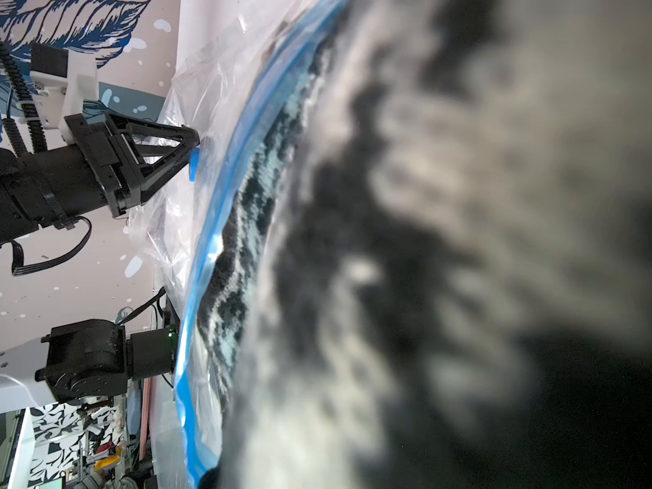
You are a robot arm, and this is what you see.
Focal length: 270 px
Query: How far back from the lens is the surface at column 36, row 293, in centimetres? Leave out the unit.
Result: 52.3
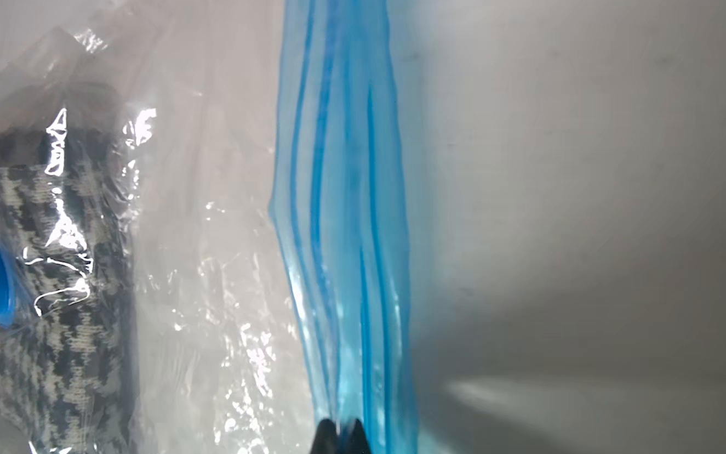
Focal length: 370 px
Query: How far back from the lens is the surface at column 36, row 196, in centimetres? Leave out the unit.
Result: 16.6
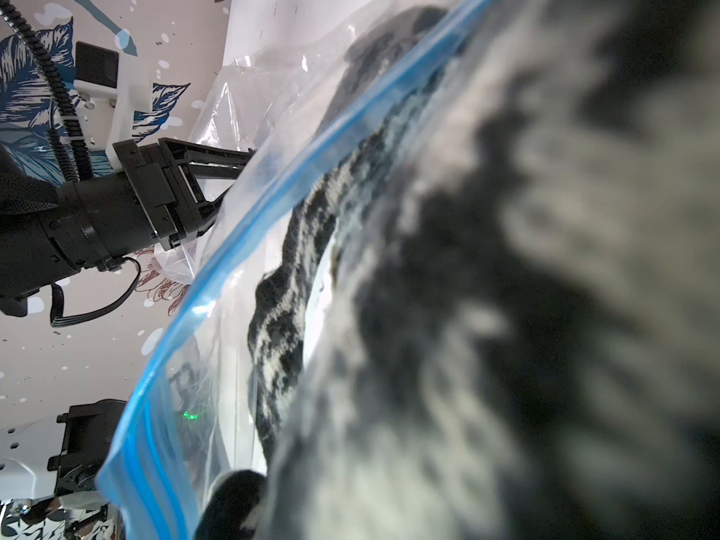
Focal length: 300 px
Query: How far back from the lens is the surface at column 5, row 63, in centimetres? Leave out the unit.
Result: 40.4
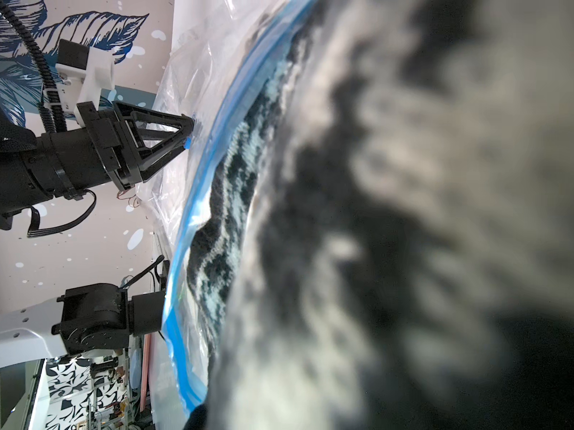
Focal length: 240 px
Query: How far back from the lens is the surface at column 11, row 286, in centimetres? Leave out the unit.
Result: 54.8
